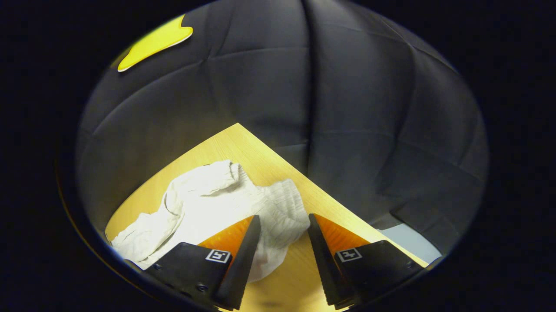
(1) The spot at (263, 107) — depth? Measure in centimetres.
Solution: 41.5
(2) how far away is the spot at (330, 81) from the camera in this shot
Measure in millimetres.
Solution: 284
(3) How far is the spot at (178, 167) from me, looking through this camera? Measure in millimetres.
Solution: 327
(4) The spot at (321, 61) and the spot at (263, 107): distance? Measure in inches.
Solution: 9.6
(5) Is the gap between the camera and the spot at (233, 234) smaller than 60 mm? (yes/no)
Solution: No.
